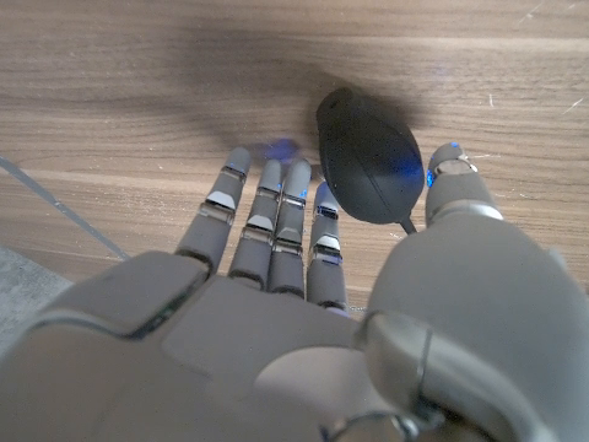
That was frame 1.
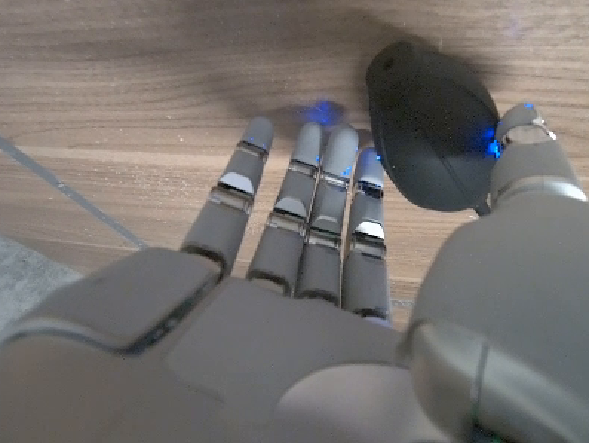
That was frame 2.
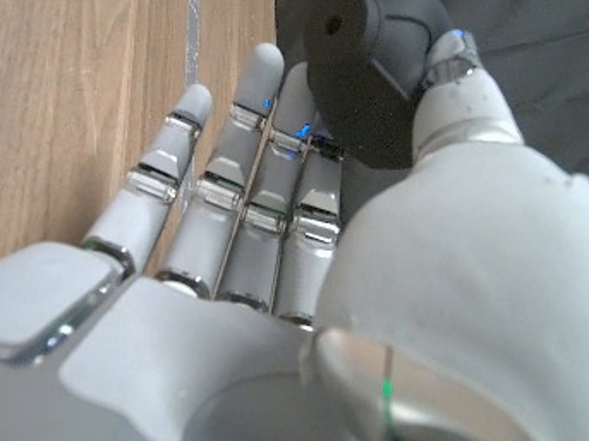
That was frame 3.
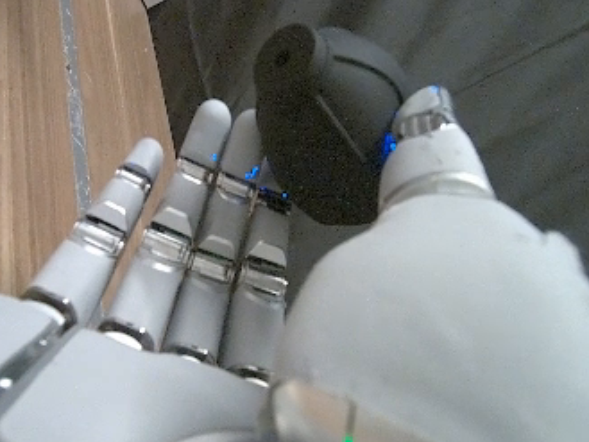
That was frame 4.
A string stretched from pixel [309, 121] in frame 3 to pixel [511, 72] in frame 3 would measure 20.4 inches.
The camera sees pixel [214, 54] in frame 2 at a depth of 6.6 inches.
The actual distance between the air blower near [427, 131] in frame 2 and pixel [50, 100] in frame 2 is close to 9.0 inches.
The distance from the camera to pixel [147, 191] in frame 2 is 12.0 inches.
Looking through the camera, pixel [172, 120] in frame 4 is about 25.1 inches away.
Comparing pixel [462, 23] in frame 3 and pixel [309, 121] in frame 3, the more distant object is pixel [462, 23] in frame 3.
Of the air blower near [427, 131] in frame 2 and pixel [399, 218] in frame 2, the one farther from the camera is pixel [399, 218] in frame 2.
